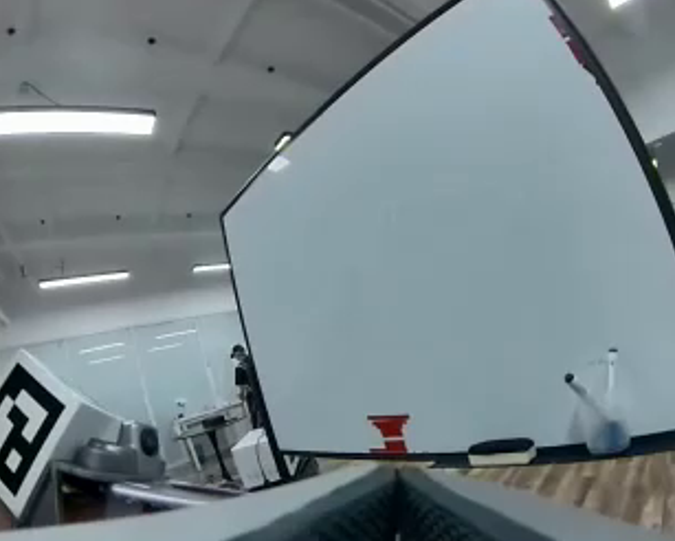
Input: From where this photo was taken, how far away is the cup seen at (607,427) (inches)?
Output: around 13.5 in
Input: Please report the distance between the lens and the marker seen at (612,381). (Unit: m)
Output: around 0.360 m
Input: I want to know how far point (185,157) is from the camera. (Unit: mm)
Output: around 3752 mm
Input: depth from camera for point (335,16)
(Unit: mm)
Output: around 2472 mm
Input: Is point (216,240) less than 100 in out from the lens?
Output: no
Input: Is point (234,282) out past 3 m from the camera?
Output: no
